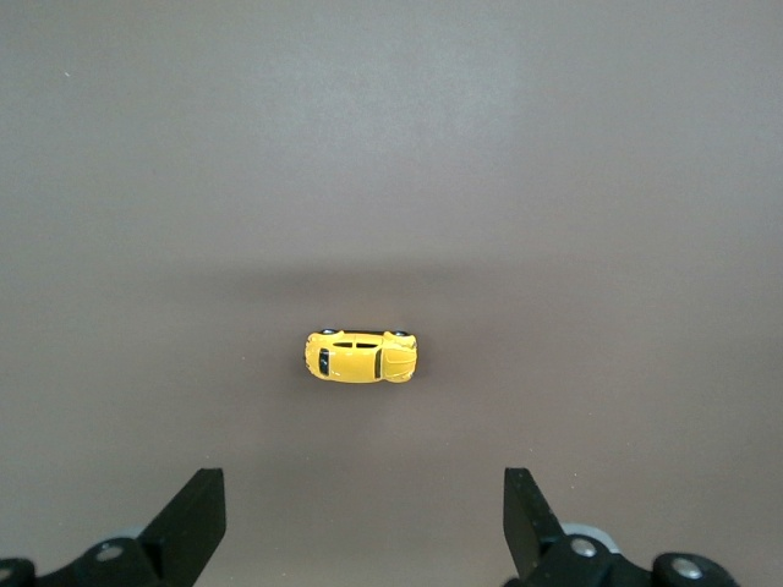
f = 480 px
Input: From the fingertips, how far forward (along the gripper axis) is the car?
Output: Still 0.252m.
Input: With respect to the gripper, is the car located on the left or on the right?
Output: Left, no doubt.
